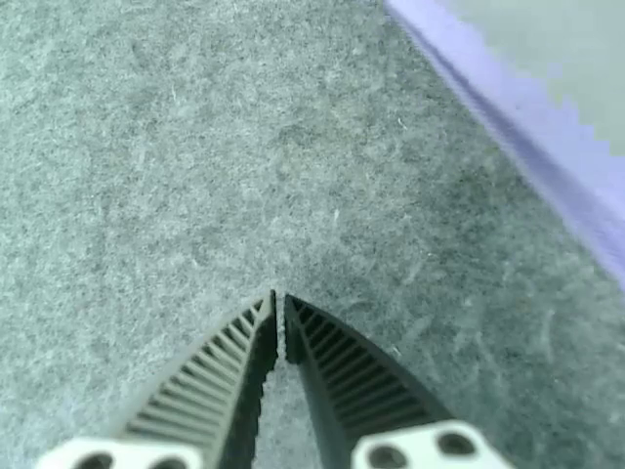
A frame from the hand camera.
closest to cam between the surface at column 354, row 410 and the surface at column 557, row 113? The surface at column 354, row 410
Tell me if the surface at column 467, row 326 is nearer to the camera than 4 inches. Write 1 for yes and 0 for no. 0
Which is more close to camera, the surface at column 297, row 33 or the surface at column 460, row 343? The surface at column 460, row 343
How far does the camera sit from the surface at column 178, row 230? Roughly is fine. 7 inches
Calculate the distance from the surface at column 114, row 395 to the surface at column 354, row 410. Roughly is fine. 4 inches
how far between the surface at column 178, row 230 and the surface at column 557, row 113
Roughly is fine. 6 inches
